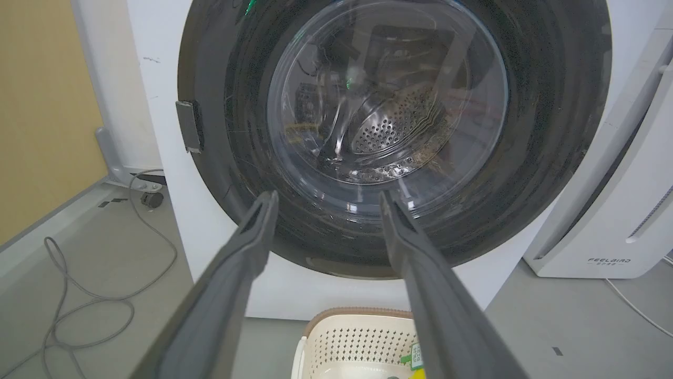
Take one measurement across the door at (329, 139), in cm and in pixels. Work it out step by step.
Physical span ≈ 48.8 cm
Edge pixels: (183, 139), (591, 139)
Span in pixels = 591 - 183 = 408 px
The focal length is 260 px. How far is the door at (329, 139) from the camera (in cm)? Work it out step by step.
Distance from the camera = focal length · physical span / span in pixels = 260 · 48.8 / 408 = 31.1 cm
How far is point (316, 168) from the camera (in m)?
0.415
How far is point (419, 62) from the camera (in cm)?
33.9
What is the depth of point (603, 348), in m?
0.581
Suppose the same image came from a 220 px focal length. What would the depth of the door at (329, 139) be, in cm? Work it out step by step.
Distance from the camera = focal length · physical span / span in pixels = 220 · 48.8 / 408 = 26.3 cm
